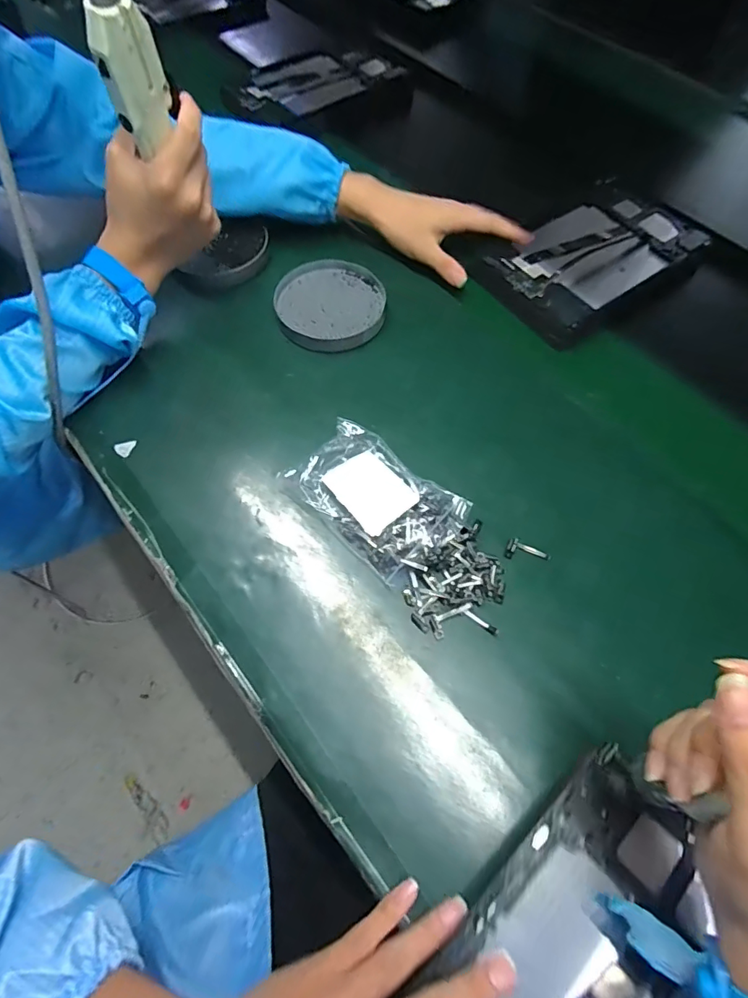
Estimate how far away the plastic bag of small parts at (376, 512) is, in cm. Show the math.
Edge pixels: (323, 444), (440, 551)
True size ≈ 13.3 cm
Size in the image = √((440 - 323)² + (551 - 444)²) = 159 px
Focal length ≈ 490 px
Depth = focal length × true size / size in the image = 490 × 13.3 / 159 = 41.0 cm
